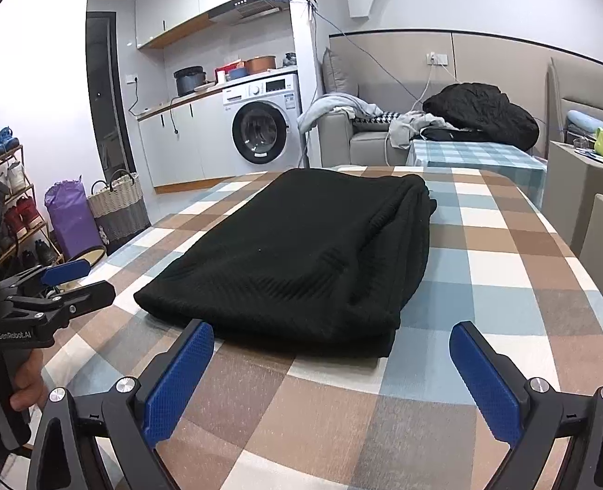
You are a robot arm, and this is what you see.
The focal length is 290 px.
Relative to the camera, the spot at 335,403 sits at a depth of 6.4in.
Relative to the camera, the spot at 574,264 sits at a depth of 8.5in.
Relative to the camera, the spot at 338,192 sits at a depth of 18.9in.
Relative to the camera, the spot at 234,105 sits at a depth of 85.4in.
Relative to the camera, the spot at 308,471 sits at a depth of 4.8in.
